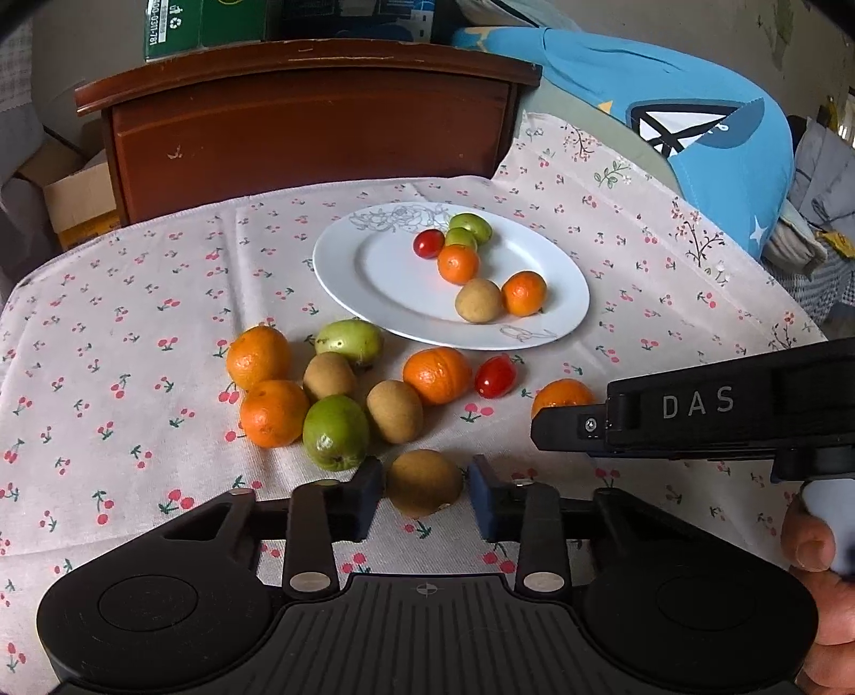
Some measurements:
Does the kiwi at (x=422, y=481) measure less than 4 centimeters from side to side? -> yes
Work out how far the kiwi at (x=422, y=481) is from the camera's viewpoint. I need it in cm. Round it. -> around 14 centimeters
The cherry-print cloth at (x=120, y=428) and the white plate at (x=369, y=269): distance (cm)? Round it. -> around 20 centimeters
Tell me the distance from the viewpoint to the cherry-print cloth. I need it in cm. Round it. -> around 16 centimeters
